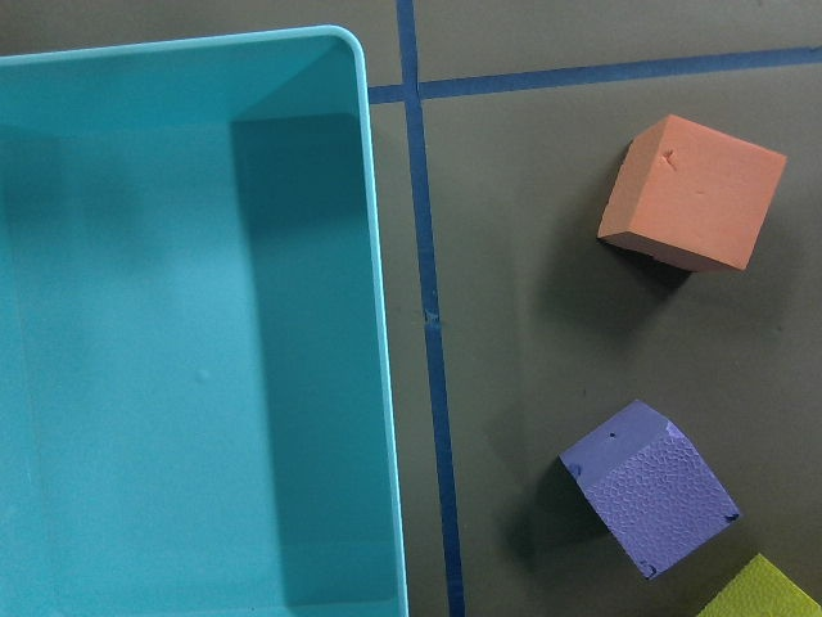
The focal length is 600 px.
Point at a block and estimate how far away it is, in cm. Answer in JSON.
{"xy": [695, 187], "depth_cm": 29.8}
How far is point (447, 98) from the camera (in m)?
0.35
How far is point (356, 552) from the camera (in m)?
0.37
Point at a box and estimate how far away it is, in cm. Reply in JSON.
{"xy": [198, 463], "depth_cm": 37.0}
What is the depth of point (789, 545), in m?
0.37
